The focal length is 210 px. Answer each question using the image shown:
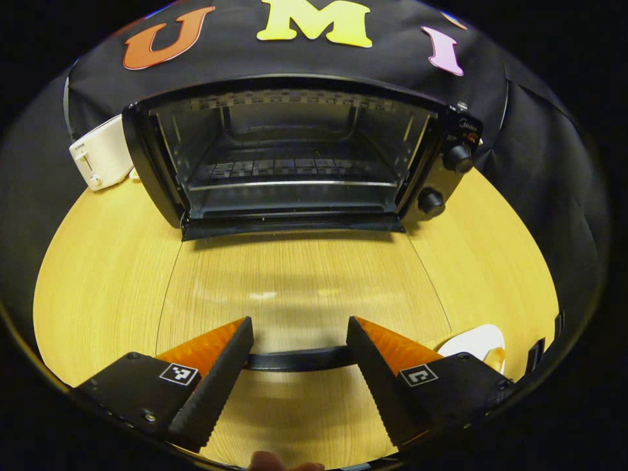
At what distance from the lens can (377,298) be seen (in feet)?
0.581

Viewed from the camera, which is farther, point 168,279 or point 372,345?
point 168,279

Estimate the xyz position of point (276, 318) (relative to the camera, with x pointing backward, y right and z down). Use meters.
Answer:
(-0.158, -0.031, 0.078)

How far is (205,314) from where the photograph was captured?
15.1 cm

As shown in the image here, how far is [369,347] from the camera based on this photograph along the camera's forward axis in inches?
4.00

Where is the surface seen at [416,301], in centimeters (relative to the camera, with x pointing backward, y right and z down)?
(-17.6, 10.0, 7.2)

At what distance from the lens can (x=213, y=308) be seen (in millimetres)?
156

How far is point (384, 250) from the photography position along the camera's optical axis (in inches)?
8.48

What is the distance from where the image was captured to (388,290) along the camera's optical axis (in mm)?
183

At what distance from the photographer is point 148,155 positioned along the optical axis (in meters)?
0.122

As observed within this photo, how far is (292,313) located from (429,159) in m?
0.200

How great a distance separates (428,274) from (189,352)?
226 mm

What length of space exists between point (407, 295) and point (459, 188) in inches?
11.80

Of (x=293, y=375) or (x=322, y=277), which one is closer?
(x=293, y=375)

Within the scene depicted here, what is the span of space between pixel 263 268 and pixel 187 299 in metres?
0.081

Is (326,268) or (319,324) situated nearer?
(319,324)

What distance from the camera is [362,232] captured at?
0.758 ft
